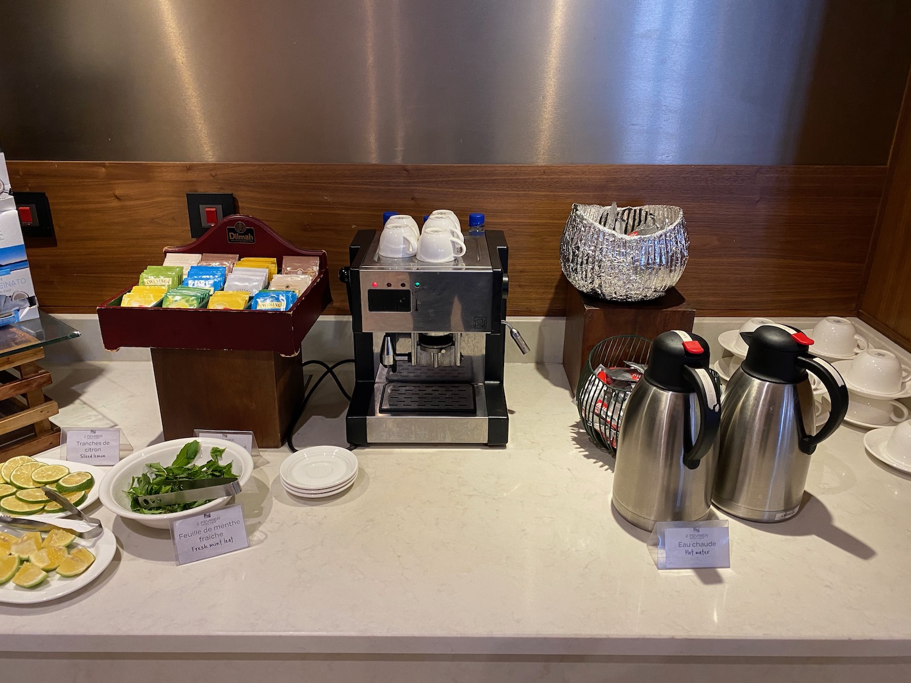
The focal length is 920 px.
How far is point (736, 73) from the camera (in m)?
1.703
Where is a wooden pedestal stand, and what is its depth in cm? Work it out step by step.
Position in the image: (227, 393)
Opposite edges: (156, 385), (302, 398)
Span in pixels = sqrt((302 - 156)^2 + (398 - 385)^2) = 147 px
Physical span: about 24.5 cm
Depth = focal length * physical span / span in pixels = 920 * 24.5 / 147 = 153.3 cm
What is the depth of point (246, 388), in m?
1.524
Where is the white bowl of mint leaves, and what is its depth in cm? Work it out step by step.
Position in the image: (171, 468)
Opposite edges: (100, 497), (248, 453)
Span in pixels = sqrt((248 - 100)^2 + (497 - 453)^2) = 154 px
Physical span: about 23.6 cm
Depth = focal length * physical span / span in pixels = 920 * 23.6 / 154 = 141.0 cm
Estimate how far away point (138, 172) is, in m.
1.751
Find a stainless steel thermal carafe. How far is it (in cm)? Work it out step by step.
Position in the image: (668, 436)
Opposite edges: (653, 527), (686, 333)
Span in pixels = sqrt((686 - 653)^2 + (527 - 333)^2) = 197 px
Physical span: about 28.2 cm
Depth = focal length * physical span / span in pixels = 920 * 28.2 / 197 = 131.7 cm
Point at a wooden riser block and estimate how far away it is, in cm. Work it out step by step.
Position in the image: (616, 323)
Opposite edges: (563, 339), (692, 306)
Span in pixels = sqrt((692 - 563)^2 + (339 - 306)^2) = 133 px
Physical span: about 23.8 cm
Depth = focal length * physical span / span in pixels = 920 * 23.8 / 133 = 164.6 cm
